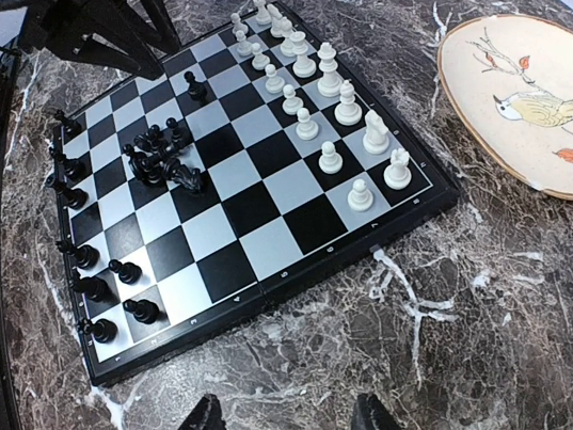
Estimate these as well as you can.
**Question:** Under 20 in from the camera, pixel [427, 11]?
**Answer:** yes

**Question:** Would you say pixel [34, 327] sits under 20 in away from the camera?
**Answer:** yes

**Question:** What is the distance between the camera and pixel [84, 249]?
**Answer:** 9.7 in

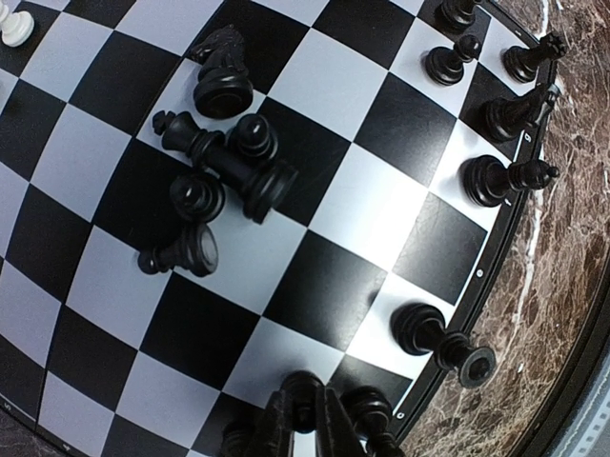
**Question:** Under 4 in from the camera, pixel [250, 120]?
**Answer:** yes

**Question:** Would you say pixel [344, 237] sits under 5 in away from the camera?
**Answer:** yes

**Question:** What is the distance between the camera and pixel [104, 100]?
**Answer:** 3.6 in

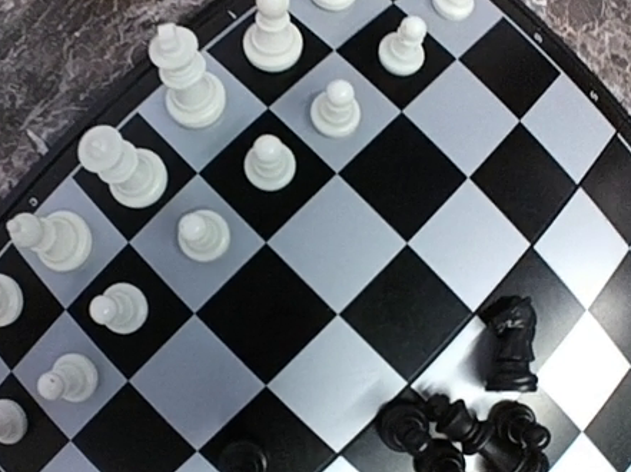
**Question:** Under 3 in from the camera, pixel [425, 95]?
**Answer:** no

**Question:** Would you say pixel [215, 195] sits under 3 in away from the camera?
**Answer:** no

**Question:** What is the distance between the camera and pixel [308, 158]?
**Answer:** 6.2 in

